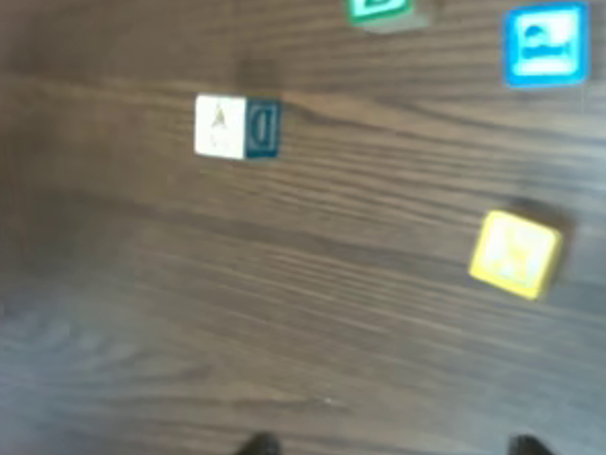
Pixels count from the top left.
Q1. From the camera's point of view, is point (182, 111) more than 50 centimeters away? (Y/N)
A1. N

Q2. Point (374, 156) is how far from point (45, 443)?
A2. 33.8 centimeters

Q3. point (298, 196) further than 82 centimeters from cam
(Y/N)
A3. N

